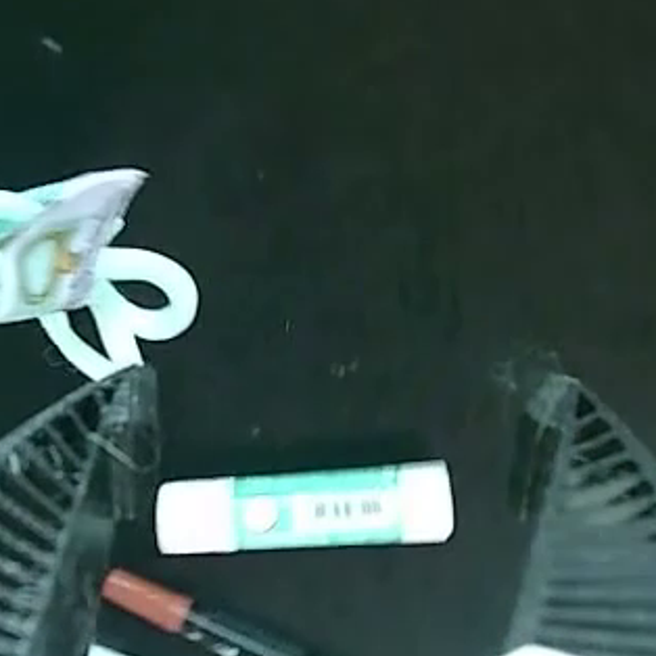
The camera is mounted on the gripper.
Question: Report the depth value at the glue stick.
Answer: 0.272 metres

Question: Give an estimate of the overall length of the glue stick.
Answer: 0.086 metres

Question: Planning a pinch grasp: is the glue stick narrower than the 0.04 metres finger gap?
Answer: yes

